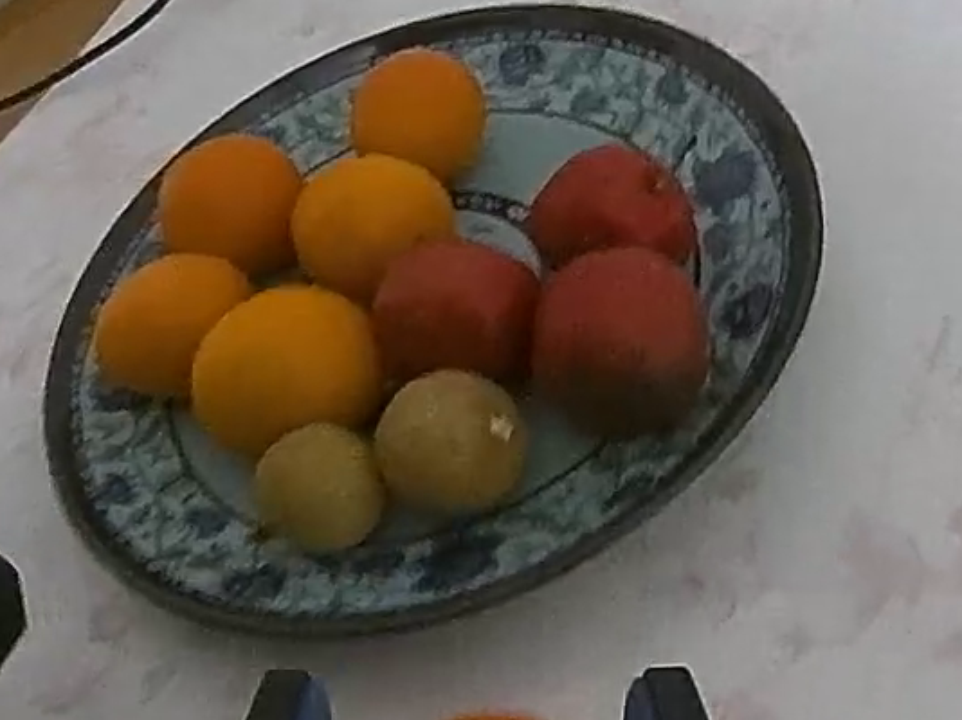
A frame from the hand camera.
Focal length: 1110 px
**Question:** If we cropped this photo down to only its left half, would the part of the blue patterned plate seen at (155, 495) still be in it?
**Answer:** yes

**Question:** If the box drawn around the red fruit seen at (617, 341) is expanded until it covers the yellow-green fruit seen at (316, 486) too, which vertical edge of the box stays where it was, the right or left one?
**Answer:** right

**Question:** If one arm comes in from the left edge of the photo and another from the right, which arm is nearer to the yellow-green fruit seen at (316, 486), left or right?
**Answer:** left

